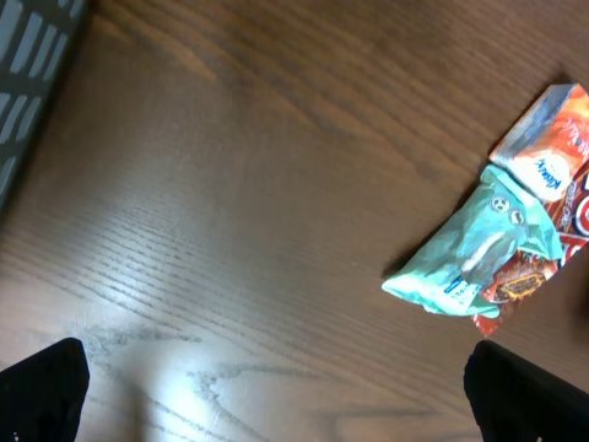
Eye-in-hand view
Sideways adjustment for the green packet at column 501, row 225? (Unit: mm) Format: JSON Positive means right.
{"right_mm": 162}
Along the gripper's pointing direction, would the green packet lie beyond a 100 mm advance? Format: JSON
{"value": true}
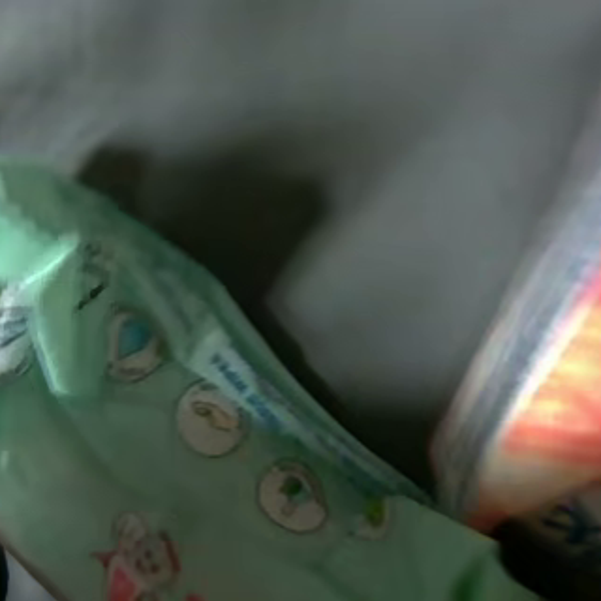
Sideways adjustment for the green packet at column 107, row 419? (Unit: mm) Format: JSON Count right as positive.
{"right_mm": -17}
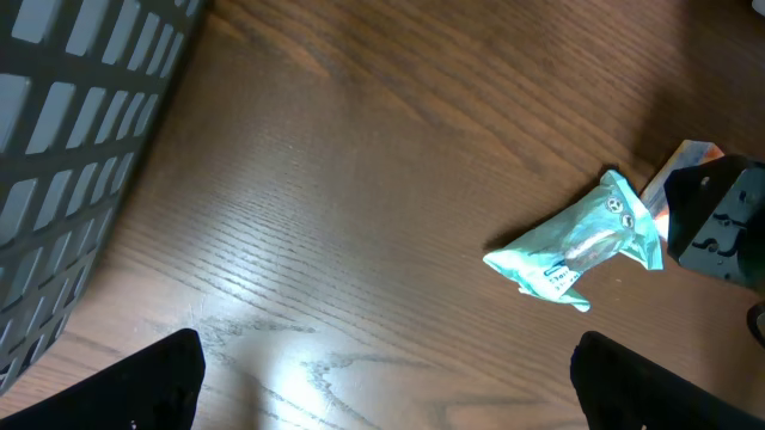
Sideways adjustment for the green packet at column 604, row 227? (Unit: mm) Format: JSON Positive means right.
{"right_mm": 160}
